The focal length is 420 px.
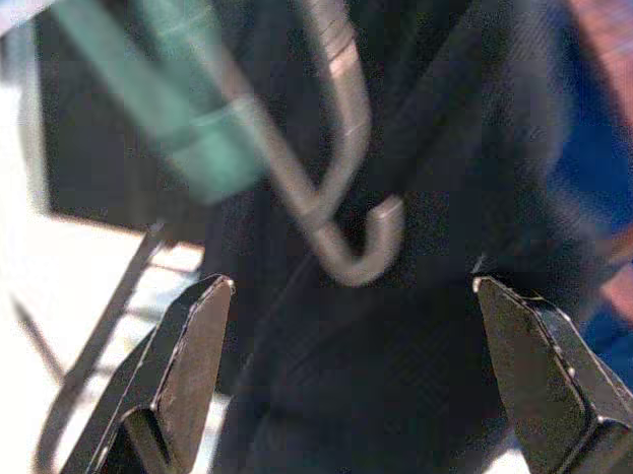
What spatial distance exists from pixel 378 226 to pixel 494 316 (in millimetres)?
37

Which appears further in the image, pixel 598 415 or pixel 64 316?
pixel 64 316

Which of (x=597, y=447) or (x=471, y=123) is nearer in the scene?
(x=597, y=447)

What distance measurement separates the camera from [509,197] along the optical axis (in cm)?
9.5

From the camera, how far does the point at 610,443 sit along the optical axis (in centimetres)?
6.5

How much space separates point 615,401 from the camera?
6.6cm

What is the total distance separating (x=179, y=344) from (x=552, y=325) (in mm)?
71

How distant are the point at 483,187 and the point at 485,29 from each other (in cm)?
3.4

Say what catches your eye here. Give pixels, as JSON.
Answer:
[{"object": "grey metal hanger", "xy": [340, 180]}]

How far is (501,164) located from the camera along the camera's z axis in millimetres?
93

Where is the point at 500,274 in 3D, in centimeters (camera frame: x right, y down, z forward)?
(4.5, 0.9, 10.3)

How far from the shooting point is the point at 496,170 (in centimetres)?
9.4

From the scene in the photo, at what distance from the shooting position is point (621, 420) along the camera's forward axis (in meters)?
0.06

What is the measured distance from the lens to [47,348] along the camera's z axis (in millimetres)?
733

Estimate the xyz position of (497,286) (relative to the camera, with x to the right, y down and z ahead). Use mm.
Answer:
(41, 11, 95)

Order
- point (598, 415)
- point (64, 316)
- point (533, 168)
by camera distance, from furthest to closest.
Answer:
point (64, 316), point (533, 168), point (598, 415)

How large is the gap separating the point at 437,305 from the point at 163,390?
2.87 inches

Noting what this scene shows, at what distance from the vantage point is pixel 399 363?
12.1cm
